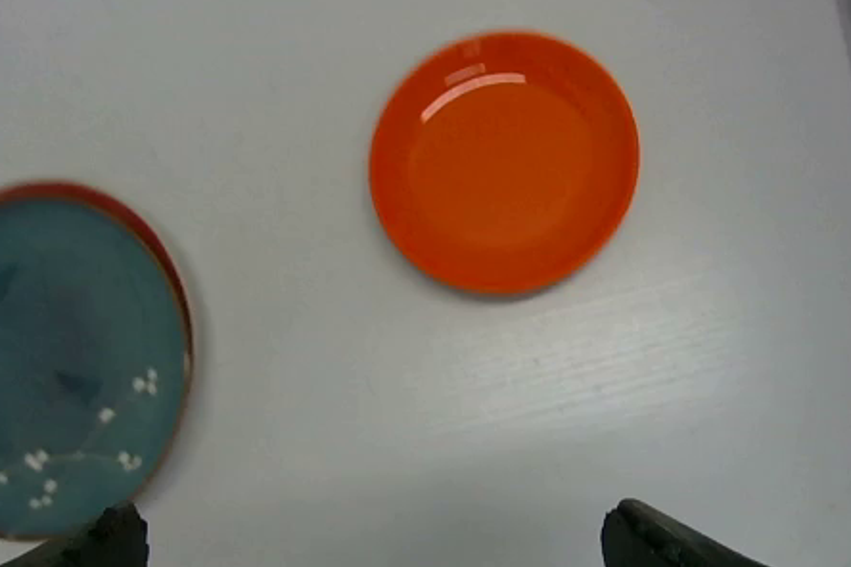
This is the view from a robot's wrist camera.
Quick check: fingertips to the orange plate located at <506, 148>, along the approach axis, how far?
The forward offset of the orange plate located at <506, 148> from the gripper's fingertips along the gripper's axis is 31.5 cm.
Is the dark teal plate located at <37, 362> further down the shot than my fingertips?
Nope.
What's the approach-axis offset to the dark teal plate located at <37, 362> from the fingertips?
Along where the gripper points, the separation between its tips and the dark teal plate located at <37, 362> is 25.9 cm.
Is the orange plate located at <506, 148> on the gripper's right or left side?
To reach the orange plate located at <506, 148>, the hand has to go right.
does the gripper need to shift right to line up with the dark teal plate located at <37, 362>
nope
